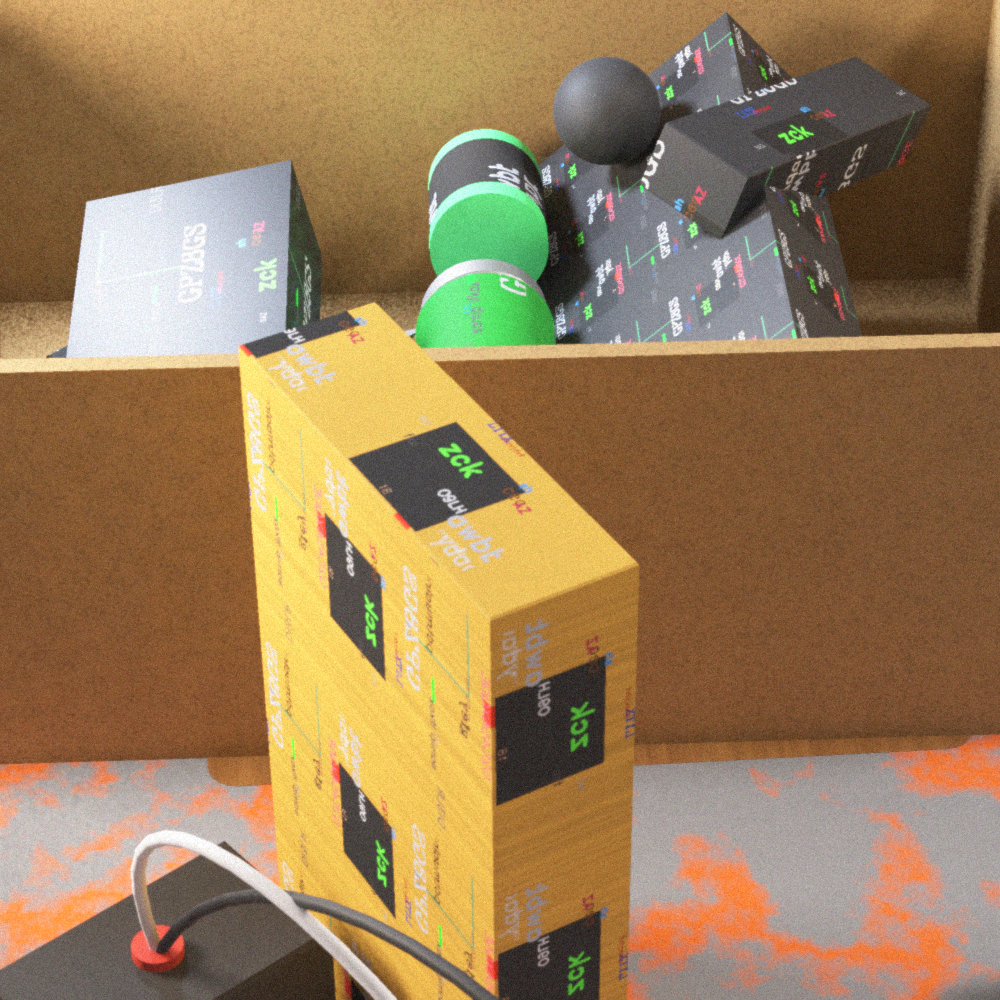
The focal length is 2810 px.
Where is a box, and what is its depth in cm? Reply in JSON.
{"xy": [438, 672], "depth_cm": 95.3}
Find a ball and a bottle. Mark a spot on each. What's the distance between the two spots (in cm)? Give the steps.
Ball: pixel (606, 111), depth: about 142.7 cm
Bottle: pixel (487, 203), depth: about 141.3 cm
Difference across the image: about 7.7 cm
Depth difference = 142.7 - 141.3 = 1.4 cm
Distance = sqrt(difference across the image^2 + depth difference^2) = sqrt(7.7^2 + 1.4^2) = 7.8 cm
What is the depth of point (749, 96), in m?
1.40
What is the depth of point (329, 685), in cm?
105.5
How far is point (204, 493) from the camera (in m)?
1.22
